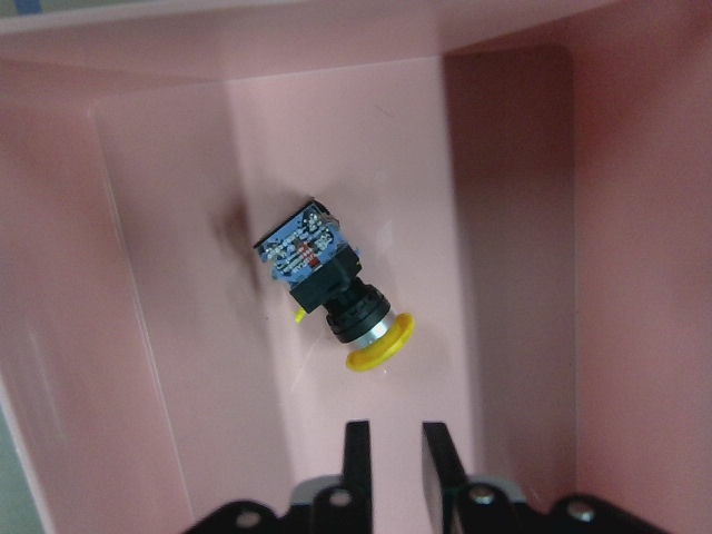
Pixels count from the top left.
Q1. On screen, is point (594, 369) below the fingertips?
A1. no

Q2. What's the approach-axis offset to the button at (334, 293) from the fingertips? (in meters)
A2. 0.07

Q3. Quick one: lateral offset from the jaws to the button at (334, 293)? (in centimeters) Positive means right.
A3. -2

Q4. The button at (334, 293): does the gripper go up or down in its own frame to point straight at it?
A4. up

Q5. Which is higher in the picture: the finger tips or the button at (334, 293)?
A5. the button at (334, 293)

